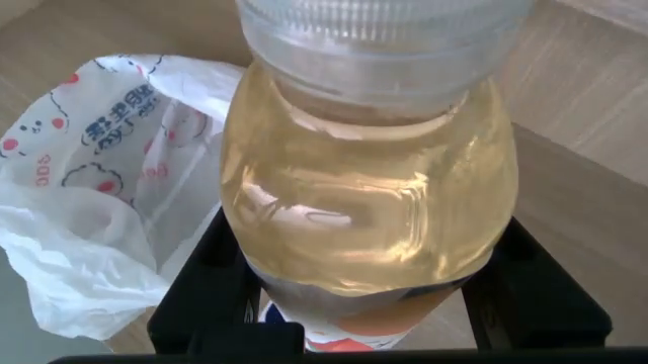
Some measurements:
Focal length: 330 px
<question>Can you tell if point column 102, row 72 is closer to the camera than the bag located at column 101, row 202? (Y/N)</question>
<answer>N</answer>
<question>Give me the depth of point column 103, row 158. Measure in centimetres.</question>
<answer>38.5cm</answer>
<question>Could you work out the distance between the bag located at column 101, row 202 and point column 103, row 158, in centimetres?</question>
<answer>8.9cm</answer>
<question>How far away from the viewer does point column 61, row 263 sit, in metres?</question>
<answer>0.267m</answer>
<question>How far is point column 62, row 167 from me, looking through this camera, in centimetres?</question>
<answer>35.1cm</answer>
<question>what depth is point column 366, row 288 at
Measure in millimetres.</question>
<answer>67mm</answer>
